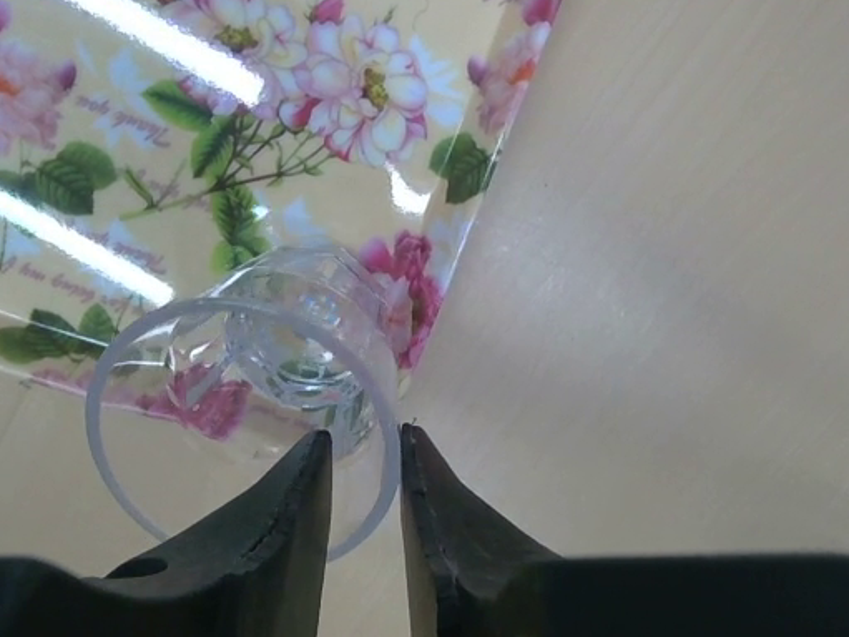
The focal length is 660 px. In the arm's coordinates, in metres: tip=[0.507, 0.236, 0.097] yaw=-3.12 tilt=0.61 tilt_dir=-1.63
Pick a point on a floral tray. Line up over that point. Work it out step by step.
Floral tray: at (65, 168)
Going straight down, the gripper lands at: (362, 367)
Error right in the image ≈ -0.081 m
Error up in the image ≈ 0.062 m
Image right, in the arm's axes = (cos(yaw), sin(yaw)) = (cos(-3.12), sin(-3.12)) = (-1.000, -0.022)
Image up, in the arm's axes = (-sin(yaw), cos(yaw)) = (0.022, -1.000)
Move = error right × image right + error up × image up = -0.081 × (-1.000, -0.022) + 0.062 × (0.022, -1.000) = (0.082, -0.060) m
Goal = tip + move = (0.507, 0.236) + (0.082, -0.060) = (0.589, 0.176) m
Distance to move = √(0.082² + (-0.060)²) = 0.102 m
Lined up before the move (within 0.02 m)? 0.102 ≥ 0.02, so no
